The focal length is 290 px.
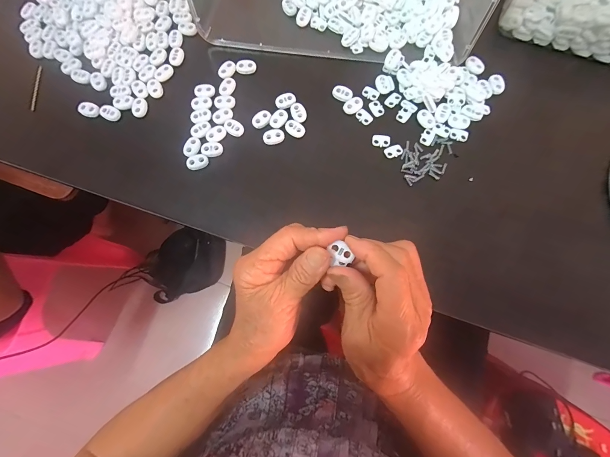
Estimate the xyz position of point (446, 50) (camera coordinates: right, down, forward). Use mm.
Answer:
(154, -194, 320)

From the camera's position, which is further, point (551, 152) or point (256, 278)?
point (551, 152)

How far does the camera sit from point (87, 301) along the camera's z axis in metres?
0.902

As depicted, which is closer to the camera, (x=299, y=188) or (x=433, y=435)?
(x=433, y=435)

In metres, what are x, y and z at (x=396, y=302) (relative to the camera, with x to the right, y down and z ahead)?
(0.059, 0.048, 0.191)

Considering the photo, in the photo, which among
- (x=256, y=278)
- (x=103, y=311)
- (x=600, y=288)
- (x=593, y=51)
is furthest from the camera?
(x=103, y=311)

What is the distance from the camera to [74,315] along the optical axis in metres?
0.890

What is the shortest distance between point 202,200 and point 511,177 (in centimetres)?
32.4

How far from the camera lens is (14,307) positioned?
0.538m

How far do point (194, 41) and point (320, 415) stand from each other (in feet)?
1.422

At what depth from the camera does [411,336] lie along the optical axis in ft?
0.612

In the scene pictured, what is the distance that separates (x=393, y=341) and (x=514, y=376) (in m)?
0.507

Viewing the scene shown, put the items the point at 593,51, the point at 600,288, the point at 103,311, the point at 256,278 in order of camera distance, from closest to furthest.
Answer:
1. the point at 256,278
2. the point at 600,288
3. the point at 593,51
4. the point at 103,311

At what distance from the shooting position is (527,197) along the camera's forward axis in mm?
297

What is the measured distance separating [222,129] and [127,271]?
0.858 metres

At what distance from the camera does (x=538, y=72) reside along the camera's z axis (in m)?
0.332

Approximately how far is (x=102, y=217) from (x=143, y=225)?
0.948 ft

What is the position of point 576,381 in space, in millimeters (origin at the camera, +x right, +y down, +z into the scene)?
(868, 490, 937)

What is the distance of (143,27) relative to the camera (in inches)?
13.47

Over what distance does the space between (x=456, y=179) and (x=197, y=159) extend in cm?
27.1

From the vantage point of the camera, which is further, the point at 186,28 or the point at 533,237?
the point at 186,28

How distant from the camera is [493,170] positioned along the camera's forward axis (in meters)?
0.307

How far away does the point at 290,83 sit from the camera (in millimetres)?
326
